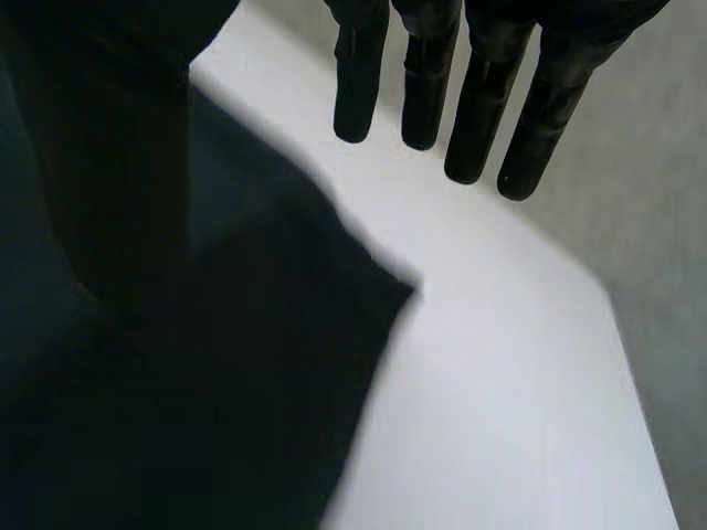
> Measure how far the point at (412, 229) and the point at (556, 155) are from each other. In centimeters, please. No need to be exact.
My estimate is 24cm.
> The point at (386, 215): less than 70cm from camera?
Yes
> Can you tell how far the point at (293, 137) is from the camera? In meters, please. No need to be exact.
Roughly 0.53m from the viewpoint.
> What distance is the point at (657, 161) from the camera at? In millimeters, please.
It's 556mm away.
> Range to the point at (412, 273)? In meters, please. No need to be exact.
It's 0.48m away.
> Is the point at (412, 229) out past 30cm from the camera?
Yes
